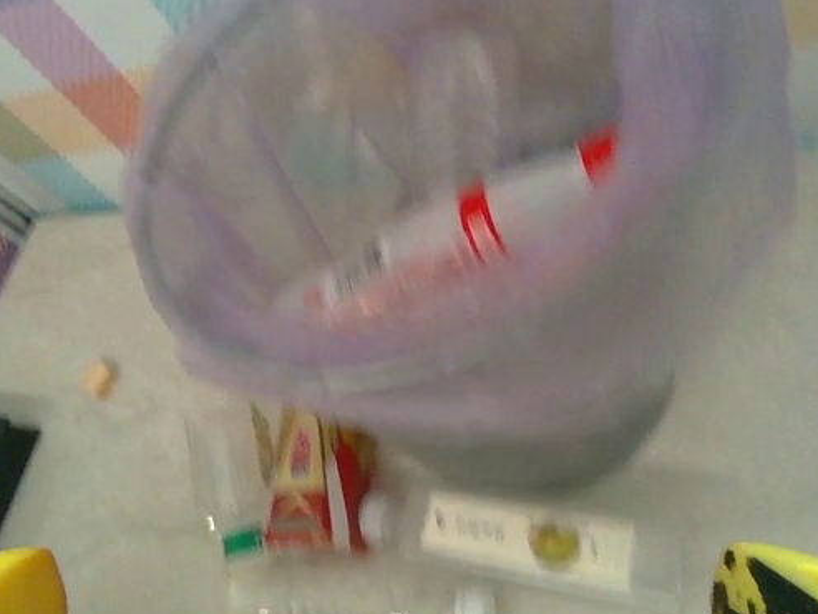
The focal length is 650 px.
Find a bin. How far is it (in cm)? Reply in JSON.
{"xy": [516, 382], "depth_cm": 21.9}
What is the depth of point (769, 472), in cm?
40.2
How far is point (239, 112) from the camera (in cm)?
34.7
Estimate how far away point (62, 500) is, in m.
0.615
